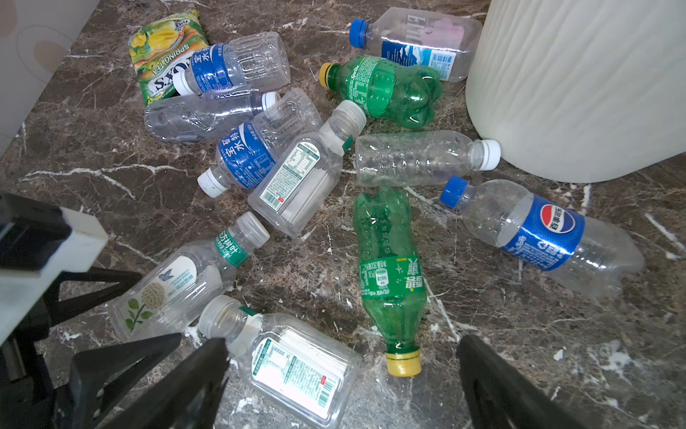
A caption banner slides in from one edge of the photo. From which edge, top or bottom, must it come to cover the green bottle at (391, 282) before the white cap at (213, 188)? Bottom
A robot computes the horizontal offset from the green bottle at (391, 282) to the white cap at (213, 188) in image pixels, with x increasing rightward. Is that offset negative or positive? Negative
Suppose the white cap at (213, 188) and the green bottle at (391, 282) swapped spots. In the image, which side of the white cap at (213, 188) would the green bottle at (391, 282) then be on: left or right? Left
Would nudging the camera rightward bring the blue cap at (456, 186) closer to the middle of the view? Yes
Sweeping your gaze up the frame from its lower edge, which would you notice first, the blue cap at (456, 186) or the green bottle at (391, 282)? The green bottle
